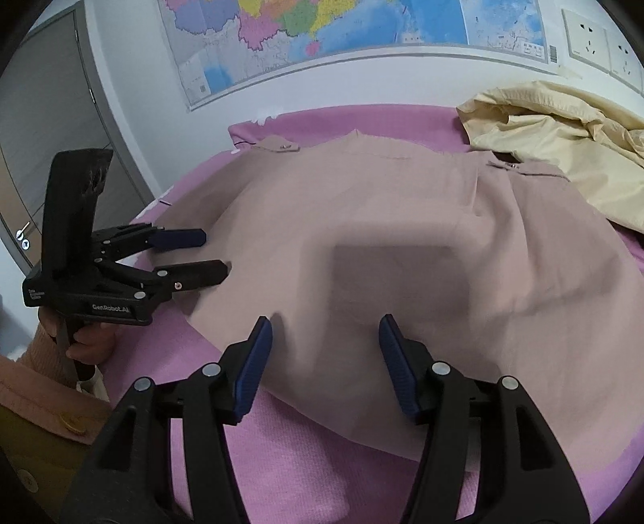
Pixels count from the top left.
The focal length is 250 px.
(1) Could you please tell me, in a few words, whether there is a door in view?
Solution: Yes, there is a door.
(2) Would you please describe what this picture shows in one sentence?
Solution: Black gripper jaws with blue tips are in front of a dusty-pink piece of fabric spread on a purple cloth, with another hand-held black gripper at the left and a colourful map on the white wall behind.
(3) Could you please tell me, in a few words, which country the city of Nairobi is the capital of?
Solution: It is Kenya's capital.
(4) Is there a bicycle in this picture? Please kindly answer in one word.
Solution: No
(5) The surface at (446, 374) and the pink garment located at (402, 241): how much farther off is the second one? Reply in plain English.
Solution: The pink garment located at (402, 241) sits 2.8 in further back.
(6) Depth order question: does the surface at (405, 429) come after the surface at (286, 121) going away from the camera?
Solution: No
